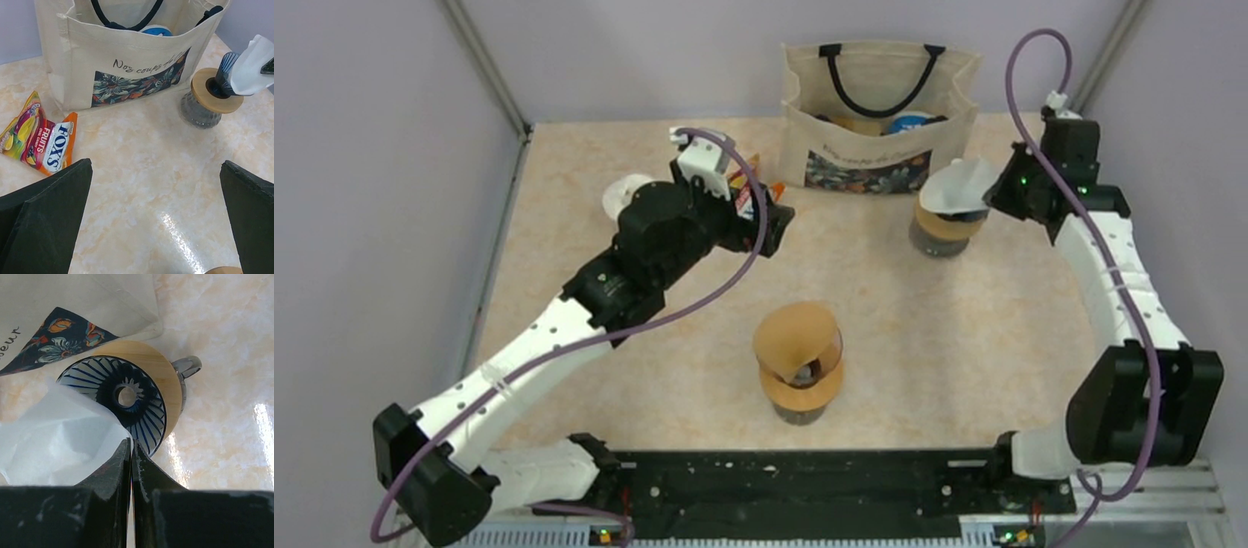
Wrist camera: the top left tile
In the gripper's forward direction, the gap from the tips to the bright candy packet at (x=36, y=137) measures 164 millimetres.
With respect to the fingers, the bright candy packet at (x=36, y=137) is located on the left.
